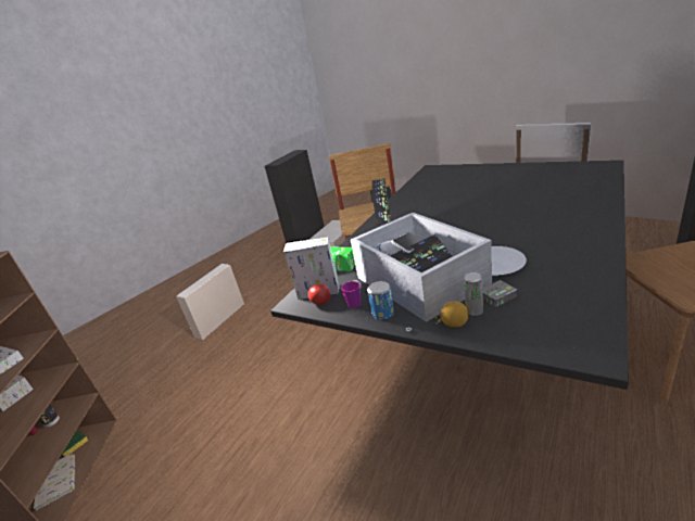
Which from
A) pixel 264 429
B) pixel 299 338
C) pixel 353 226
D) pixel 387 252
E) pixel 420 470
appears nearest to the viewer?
pixel 387 252

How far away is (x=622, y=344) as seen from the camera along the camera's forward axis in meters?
1.091

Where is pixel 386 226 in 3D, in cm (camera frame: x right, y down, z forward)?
(15.0, -13.3, 161.0)

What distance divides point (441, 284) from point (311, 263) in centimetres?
47.6

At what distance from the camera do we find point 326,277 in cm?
153.1

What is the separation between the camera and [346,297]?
1443 mm

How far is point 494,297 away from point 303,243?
68.0 cm

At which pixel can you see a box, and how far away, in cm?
(498, 293), 133.5 cm

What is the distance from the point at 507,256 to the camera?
61.64 inches

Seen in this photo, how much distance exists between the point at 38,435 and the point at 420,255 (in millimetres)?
1885

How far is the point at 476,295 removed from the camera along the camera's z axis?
1261 millimetres

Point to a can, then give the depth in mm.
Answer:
(380, 300), 1329 mm

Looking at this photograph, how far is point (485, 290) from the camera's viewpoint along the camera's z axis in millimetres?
1363

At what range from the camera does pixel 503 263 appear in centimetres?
153.3

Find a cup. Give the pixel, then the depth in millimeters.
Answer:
(352, 293), 1424 millimeters

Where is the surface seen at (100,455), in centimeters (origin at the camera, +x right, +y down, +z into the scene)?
(-117.7, 92.8, 197.5)

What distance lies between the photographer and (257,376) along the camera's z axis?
226.2 cm

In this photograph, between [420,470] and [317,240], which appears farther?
[420,470]

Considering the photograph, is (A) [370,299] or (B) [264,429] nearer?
(A) [370,299]

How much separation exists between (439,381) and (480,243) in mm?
903
